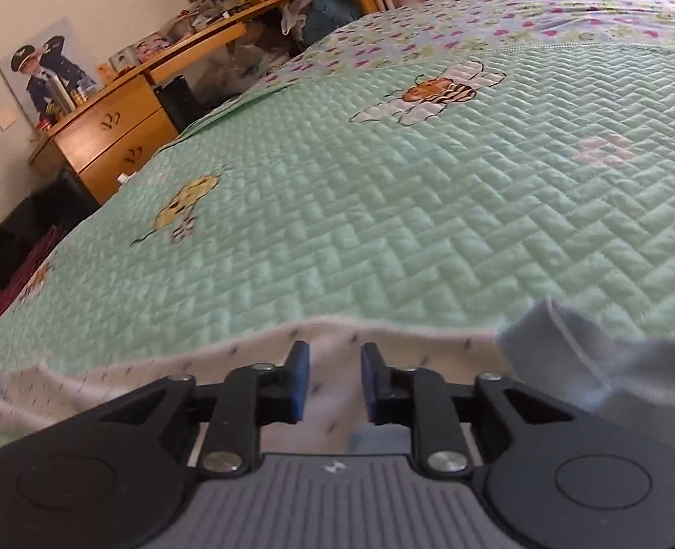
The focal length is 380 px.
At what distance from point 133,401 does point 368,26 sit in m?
1.138

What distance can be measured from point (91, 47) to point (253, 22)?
2.839 feet

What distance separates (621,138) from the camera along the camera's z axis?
0.203m

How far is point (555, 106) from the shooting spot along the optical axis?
0.266m

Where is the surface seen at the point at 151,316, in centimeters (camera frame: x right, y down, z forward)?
(-14.3, 3.3, 26.9)

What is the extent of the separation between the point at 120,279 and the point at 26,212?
1.261 metres

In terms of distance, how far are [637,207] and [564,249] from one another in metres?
0.058

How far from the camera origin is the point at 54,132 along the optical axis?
91.1 centimetres

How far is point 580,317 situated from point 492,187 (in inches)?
4.79

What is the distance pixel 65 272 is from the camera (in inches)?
17.01

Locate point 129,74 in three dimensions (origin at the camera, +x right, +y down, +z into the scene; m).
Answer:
(-0.741, -0.702, 1.074)

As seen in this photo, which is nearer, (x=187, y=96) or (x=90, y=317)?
(x=90, y=317)

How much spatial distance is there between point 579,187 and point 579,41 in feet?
1.199

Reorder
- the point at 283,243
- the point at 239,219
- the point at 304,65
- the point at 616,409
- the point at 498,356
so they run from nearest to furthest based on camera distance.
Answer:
the point at 616,409 → the point at 498,356 → the point at 283,243 → the point at 239,219 → the point at 304,65

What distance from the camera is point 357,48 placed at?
748 millimetres

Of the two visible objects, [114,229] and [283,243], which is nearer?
[283,243]

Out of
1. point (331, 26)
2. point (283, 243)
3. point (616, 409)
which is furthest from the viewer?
point (331, 26)

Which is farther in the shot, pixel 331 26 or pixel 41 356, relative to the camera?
pixel 331 26

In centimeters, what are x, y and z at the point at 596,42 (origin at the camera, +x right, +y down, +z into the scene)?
(34.4, -30.2, 34.8)

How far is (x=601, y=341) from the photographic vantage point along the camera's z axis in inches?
4.71

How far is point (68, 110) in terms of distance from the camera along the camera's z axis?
1.092m

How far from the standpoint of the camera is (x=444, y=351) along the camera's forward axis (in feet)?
0.504

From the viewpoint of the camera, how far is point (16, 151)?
1149mm
